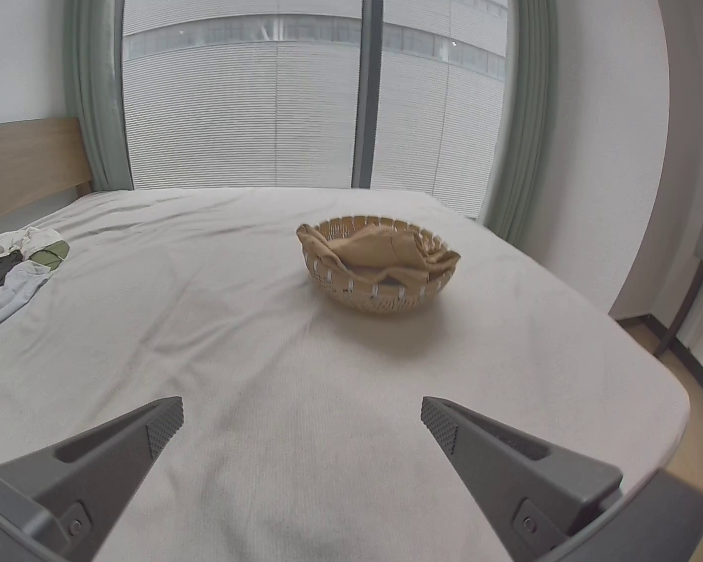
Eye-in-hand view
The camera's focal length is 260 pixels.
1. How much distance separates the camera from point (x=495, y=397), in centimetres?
29.6 cm
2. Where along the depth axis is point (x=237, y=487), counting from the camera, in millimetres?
171 mm
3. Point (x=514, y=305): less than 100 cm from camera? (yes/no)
yes
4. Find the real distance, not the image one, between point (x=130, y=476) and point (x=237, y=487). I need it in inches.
7.0 in
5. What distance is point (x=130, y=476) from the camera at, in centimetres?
4.5 cm
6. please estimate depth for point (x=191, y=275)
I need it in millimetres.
441 mm
